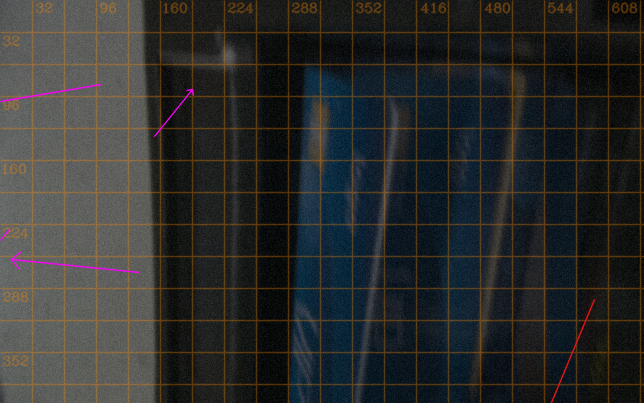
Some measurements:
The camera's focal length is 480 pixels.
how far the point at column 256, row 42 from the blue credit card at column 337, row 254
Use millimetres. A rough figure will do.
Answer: approximately 36 mm
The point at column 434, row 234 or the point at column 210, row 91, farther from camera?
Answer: the point at column 434, row 234
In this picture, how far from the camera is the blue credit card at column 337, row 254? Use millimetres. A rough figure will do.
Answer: approximately 80 mm
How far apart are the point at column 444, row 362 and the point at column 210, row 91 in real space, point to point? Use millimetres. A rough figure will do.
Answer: approximately 94 mm
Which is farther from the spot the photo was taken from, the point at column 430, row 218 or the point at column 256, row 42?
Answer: the point at column 430, row 218
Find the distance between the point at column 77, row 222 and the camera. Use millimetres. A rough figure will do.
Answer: approximately 124 mm
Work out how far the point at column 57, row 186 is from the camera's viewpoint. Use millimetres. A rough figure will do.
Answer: approximately 120 mm
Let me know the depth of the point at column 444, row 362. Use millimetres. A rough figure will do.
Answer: approximately 136 mm
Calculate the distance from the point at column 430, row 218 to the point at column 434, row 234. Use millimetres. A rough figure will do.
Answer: approximately 4 mm
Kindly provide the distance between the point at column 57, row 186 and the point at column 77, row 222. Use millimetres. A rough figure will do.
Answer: approximately 10 mm
